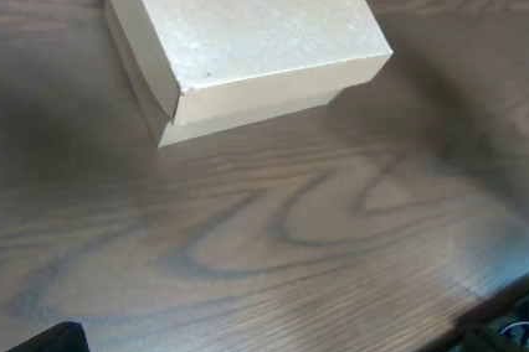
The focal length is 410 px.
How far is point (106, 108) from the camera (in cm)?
34.0
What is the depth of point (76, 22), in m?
0.349
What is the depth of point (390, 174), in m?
0.450
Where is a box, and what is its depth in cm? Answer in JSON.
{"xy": [244, 48], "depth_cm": 28.2}
